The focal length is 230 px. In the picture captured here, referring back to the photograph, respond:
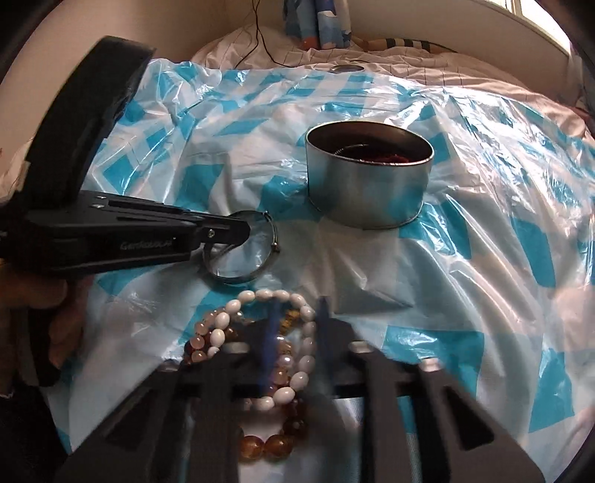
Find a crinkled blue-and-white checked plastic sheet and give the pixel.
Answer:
[483,260]

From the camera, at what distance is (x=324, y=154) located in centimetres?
13.5

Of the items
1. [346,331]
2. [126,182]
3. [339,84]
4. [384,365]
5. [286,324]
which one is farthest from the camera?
[339,84]

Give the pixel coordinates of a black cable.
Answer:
[260, 37]

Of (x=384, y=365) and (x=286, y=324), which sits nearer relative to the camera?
(x=384, y=365)

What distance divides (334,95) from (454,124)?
0.22m

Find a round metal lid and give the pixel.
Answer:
[348,69]

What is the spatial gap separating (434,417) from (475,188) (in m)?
0.18

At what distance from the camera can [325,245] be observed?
0.467 feet

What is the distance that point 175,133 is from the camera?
0.26 meters

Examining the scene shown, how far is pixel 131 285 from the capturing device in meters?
0.13

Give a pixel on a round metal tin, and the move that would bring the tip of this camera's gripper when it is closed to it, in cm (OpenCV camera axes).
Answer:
(368, 193), offset (4.2, -7.1, 0.7)

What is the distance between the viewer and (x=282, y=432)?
79 mm

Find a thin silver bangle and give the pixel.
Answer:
(273, 245)

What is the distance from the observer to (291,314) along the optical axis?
116 millimetres

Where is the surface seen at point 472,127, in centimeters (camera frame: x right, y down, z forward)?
(24.2, -17.1, 21.7)

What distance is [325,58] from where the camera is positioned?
0.57m

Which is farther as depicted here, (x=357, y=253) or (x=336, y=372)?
(x=357, y=253)

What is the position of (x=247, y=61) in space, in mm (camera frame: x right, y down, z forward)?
(-171, -619, 552)

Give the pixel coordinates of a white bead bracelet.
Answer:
(223, 320)

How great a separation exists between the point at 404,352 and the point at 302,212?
0.378 ft

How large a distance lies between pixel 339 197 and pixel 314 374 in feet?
0.36

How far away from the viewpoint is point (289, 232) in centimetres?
15.4
